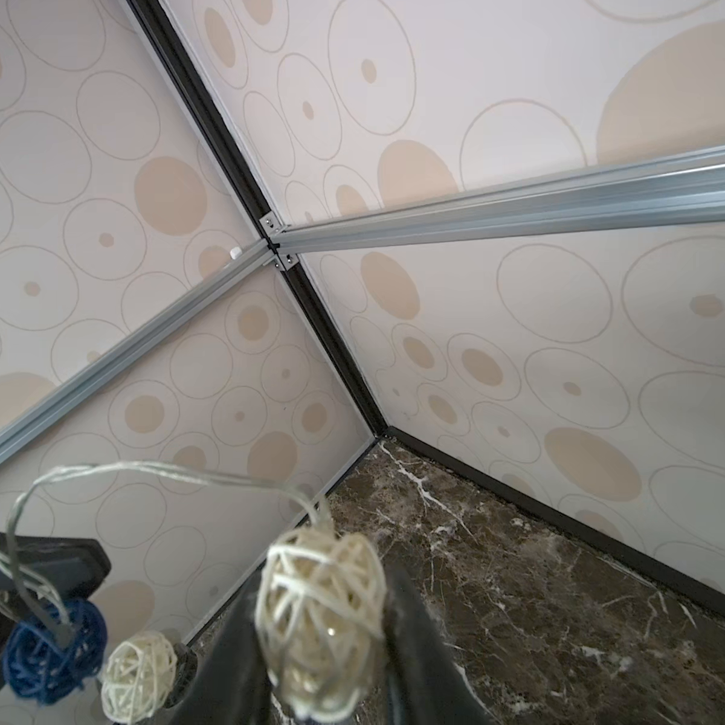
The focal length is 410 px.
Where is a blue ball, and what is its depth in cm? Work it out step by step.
Pixel: (44, 670)
Edges: (36, 616), (75, 687)
Span in the image = √((75 − 36)² + (687 − 616)²) = 81 px
True span ≈ 2.9 cm
Depth = focal length × true span / span in the image = 410 × 2.9 / 81 = 14.7 cm
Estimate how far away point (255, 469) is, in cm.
76.1
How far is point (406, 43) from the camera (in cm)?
31.9
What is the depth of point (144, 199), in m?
0.592
